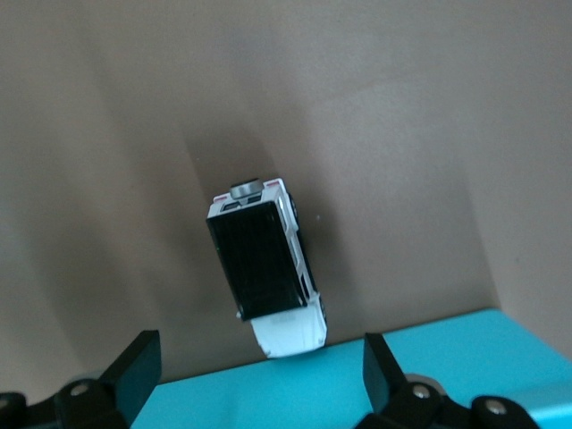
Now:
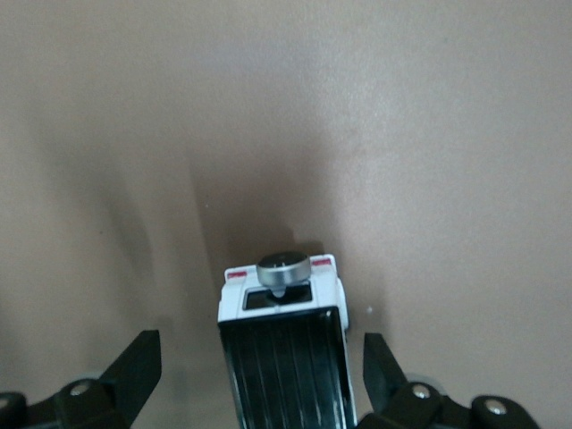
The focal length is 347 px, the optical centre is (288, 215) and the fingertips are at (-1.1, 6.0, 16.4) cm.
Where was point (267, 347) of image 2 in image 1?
[236, 230]
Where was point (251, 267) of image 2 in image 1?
[231, 193]
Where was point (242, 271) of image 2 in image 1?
[224, 196]
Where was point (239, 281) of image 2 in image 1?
[221, 201]
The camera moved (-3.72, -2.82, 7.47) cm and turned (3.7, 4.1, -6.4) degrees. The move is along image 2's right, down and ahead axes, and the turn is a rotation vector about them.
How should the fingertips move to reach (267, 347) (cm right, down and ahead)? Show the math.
Same point in image 1: (236, 230)
Lens distortion: small
Without the rotation = (236, 230) rotated by (-3.7, -4.1, 6.4) degrees = (207, 245)
Parallax in y = 245 − 347 = -102 px
Pixels from centre = 245 − 215 = 30 px
Depth = (focal length × move down − pixels from centre × move ahead) ÷ parallax = (347 × (-2.82) − 30 × 7.47) ÷ (-102) = (-978.54 − 224.1) ÷ (-102) = -1202.64 ÷ (-102) = 11.8 cm
Right of the camera = (x − centre x) × depth ÷ focal length = (267 − 288) × 11.8 ÷ 347 = -0.7 cm
Down from the camera = (y − centre y) × depth ÷ focal length = (347 − 215) × 11.8 ÷ 347 = 4.5 cm
Offset = (right, down, depth) − fingertips = (-0.7, 4.5, 11.8) − (-1.1, 6.0, 16.4) = (0.4, -1.5, -4.6) cm
Would the fingertips close on that exact spot? no
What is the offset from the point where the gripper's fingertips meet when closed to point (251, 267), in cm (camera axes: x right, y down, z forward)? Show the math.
Same point in image 1: (231, 193)
Lens distortion: small
Without the rotation = (231, 193) rotated by (-3.7, -4.1, 6.4) degrees = (207, 208)
Parallax in y = 208 − 267 = -59 px
Pixels from centre = 208 − 215 = -7 px
Depth = (focal length × move down − pixels from centre × move ahead) ÷ parallax = (347 × (-2.82) − (-7) × 7.47) ÷ (-59) = (-978.54 − (-52.29)) ÷ (-59) = -926.25 ÷ (-59) = 15.7 cm
Right of the camera = (x − centre x) × depth ÷ focal length = (251 − 288) × 15.7 ÷ 347 = -1.7 cm
Down from the camera = (y − centre y) × depth ÷ focal length = (267 − 215) × 15.7 ÷ 347 = 2.4 cm
Offset = (right, down, depth) − fingertips = (-1.7, 2.4, 15.7) − (-1.1, 6.0, 16.4) = (-0.6, -3.6, -0.7) cm
Would the fingertips close on that exact spot? no
